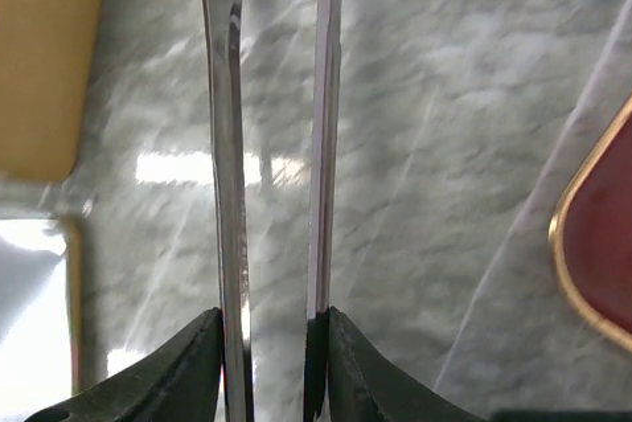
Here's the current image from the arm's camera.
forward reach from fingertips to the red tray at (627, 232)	3 cm
